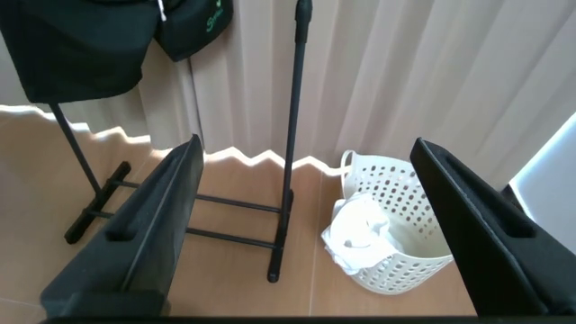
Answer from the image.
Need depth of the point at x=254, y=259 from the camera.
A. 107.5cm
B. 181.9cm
A. 107.5cm

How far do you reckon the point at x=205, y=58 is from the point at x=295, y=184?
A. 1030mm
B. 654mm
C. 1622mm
B. 654mm

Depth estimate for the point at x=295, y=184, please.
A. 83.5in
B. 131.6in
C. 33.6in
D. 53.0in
D. 53.0in

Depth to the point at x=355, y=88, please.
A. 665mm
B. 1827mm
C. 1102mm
C. 1102mm

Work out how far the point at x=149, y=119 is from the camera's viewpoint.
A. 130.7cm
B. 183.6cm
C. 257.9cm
A. 130.7cm

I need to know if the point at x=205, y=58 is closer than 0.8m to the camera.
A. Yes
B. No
B. No

